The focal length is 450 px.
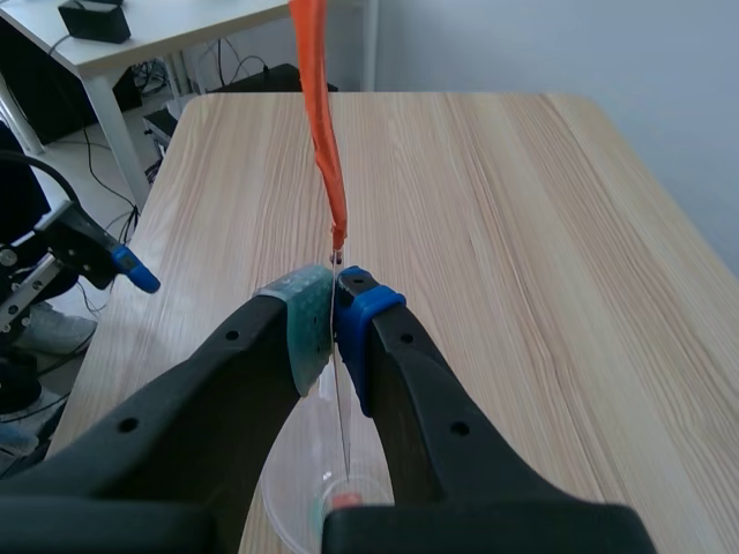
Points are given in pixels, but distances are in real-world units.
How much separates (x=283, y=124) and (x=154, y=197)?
20.4cm

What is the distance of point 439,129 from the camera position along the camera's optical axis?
2.039 feet

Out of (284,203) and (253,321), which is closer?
(253,321)

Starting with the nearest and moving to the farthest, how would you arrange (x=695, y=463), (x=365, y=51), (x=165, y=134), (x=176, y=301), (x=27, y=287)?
1. (x=27, y=287)
2. (x=695, y=463)
3. (x=176, y=301)
4. (x=165, y=134)
5. (x=365, y=51)

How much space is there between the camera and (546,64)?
981 millimetres

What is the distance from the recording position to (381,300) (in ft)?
0.332

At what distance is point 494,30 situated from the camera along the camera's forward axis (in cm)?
104.3

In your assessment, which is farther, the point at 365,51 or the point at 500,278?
the point at 365,51

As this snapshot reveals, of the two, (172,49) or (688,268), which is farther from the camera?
(172,49)

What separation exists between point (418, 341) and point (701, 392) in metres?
0.388

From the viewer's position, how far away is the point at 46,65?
168.6 cm

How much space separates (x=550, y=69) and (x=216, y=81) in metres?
1.286

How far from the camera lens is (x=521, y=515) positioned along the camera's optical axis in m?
0.046

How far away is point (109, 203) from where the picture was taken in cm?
164.0

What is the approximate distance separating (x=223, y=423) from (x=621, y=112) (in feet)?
3.411

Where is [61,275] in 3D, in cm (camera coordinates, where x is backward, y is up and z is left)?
(-31.9, 0.0, 22.5)

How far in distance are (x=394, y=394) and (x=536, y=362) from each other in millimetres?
330

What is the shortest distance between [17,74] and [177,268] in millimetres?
1792

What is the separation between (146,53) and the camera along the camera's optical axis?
791 mm

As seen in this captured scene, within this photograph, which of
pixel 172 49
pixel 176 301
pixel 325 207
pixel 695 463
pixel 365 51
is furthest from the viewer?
pixel 365 51

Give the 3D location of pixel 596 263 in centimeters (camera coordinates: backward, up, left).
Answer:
(-46.2, 1.1, -22.6)

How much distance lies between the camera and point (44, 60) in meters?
1.673

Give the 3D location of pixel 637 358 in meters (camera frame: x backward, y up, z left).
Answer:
(-0.386, -0.072, -0.225)
